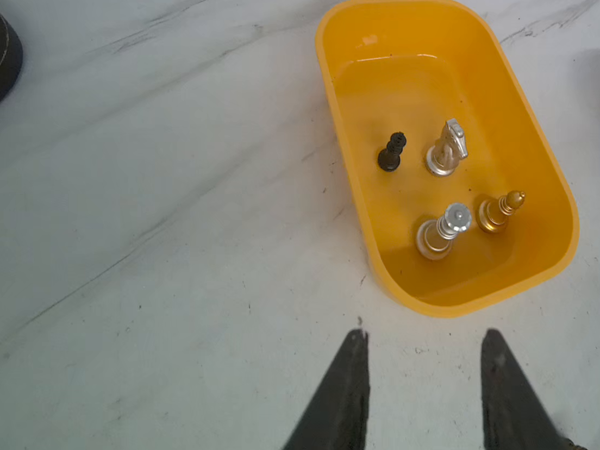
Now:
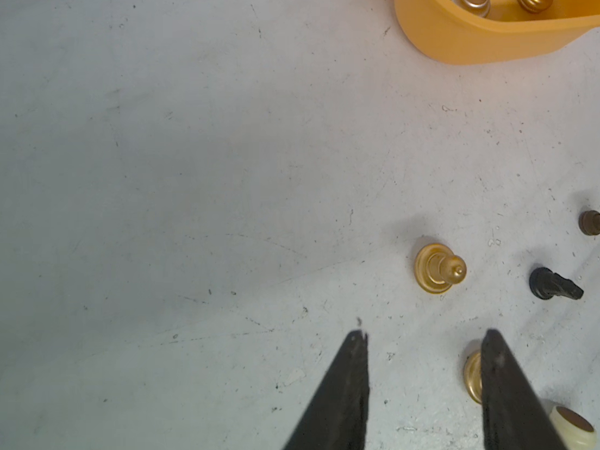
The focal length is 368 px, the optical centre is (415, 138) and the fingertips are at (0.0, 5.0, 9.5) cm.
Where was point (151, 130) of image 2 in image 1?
[148, 437]
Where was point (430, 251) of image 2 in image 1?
out of view
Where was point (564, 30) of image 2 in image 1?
[515, 292]
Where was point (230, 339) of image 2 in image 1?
out of view
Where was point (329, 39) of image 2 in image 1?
[311, 300]
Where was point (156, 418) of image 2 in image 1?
out of view
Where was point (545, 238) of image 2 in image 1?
out of view
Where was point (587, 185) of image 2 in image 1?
[557, 406]
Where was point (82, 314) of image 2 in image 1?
out of view
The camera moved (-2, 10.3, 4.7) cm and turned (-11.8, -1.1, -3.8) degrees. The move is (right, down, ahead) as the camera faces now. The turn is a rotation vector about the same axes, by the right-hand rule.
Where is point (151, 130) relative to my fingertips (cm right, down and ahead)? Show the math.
Match in image 1: (148, 437)
Lens distortion: small, but non-square pixels can throw off triangulation
Estimated depth ≈ 18.4 cm
Right of the camera = (x - centre x) · depth / focal length = (151 - 415) · 18.4 / 368 = -13.2 cm
Down from the camera = (y - centre y) · depth / focal length = (130 - 138) · 18.4 / 368 = -0.4 cm
Offset = (right, down, depth) - fingertips = (-13.2, -0.4, 18.4) - (0.0, 5.0, 9.5) = (-13.2, -5.4, 8.9) cm
Is that point where the fingertips would close? no
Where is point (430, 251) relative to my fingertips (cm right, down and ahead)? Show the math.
Match in image 1: out of view, so can't triangulate
Estimated depth ≈ 20.1 cm
Right of the camera ≈ 0.8 cm
Down from the camera ≈ 5.8 cm
Offset = (right, down, depth) - fingertips = (0.8, 5.8, 20.1) - (0.0, 5.0, 9.5) = (0.8, 0.8, 10.6) cm
Is that point where the fingertips would close? no
